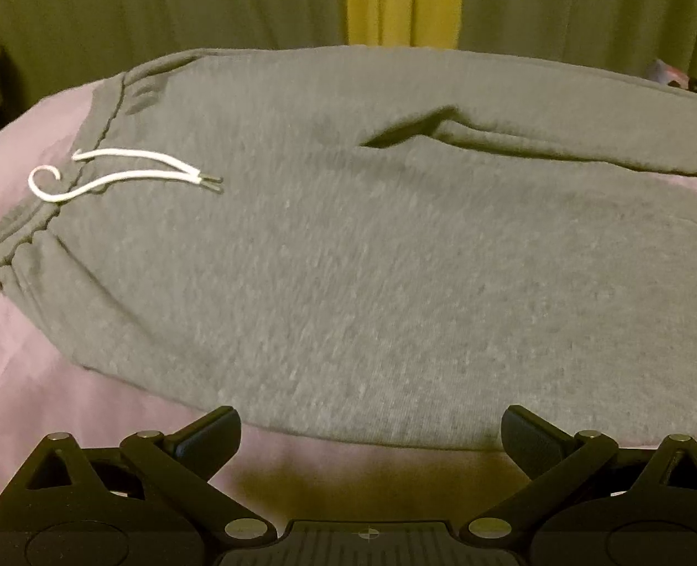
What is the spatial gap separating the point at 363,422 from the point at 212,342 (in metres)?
0.098

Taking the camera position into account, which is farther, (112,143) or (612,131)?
(112,143)

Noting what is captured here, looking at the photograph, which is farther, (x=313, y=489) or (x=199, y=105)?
(x=199, y=105)

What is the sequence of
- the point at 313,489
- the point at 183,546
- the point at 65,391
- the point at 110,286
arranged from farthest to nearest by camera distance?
the point at 110,286, the point at 65,391, the point at 313,489, the point at 183,546

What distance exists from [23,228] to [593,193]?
0.513 meters

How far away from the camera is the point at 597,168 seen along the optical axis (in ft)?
0.951

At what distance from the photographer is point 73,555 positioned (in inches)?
1.70

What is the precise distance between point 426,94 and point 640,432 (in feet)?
1.017

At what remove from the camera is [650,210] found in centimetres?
27.1

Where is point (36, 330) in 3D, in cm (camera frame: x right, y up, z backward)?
(-22.6, -2.9, -23.4)

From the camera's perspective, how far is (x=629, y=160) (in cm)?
28.9

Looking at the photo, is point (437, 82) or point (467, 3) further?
point (467, 3)

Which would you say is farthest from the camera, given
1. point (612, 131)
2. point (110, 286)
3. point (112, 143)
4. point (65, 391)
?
point (112, 143)

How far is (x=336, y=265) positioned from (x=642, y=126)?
33.1 cm

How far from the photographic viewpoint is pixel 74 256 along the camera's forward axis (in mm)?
280

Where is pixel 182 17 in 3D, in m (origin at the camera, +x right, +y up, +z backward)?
(-0.502, 0.802, -0.975)

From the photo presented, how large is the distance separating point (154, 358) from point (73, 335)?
0.237ft

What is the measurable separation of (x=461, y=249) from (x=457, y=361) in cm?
8.2

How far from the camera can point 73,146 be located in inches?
15.39

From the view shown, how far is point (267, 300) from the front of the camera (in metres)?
0.242

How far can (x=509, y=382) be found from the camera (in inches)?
7.97

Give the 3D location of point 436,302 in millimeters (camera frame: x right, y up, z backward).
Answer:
(51, -11, -237)

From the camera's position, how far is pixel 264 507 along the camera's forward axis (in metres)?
0.166
